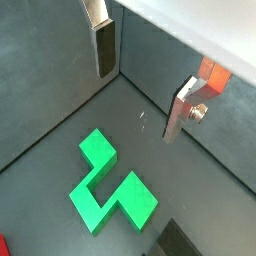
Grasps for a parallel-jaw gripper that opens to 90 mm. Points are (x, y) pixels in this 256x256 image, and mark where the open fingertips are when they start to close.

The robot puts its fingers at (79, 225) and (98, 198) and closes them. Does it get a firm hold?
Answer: Yes

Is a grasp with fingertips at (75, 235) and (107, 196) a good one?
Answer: Yes

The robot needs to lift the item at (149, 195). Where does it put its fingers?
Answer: [[77, 224], [100, 197]]

